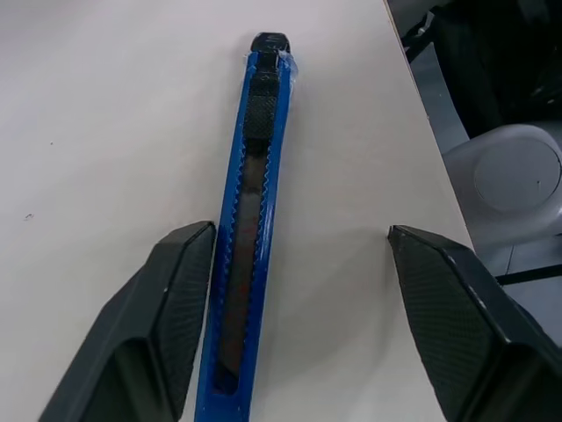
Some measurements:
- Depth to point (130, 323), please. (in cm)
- Roughly 6.0 cm
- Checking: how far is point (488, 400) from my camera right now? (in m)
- Roughly 0.063 m
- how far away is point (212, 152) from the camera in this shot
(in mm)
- Roughly 109 mm
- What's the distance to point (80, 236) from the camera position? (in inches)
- Roughly 4.0 in
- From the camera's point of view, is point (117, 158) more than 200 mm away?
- No
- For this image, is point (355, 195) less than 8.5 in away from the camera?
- Yes
